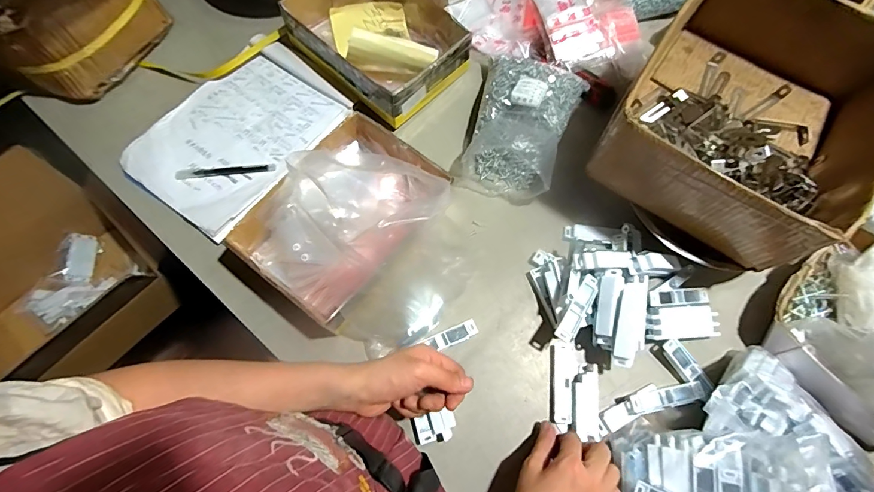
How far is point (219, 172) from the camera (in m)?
0.611
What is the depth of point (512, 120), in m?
0.577
